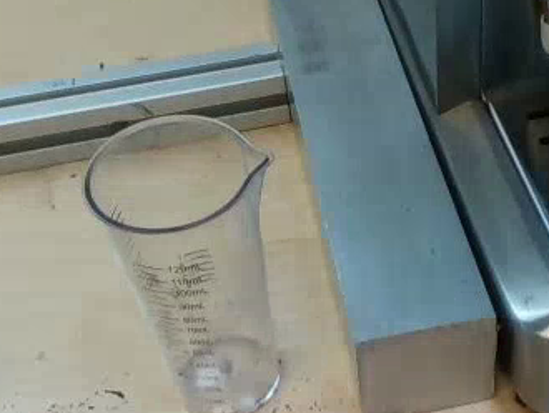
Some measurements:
From the camera, how far is the steel espresso machine located at (508,222)? About 371 mm
Looking at this photo, would you say the surface at (408,110) is nearer to the camera than the surface at (461,340)? True or false? False
Work out how far the steel espresso machine located at (508,222) is from the surface at (461,340). About 50 mm
Report the depth value at the surface at (305,155). About 435 mm
The surface at (526,333) vs the surface at (82,303), which is nearer the lens? The surface at (526,333)
Please verify whether the lens is less than 930 mm from the surface at (215,67). True or false? True
For the log: distance between the surface at (526,333) and the surface at (215,67)? About 234 mm
What is the depth value of the surface at (338,370)? About 400 mm
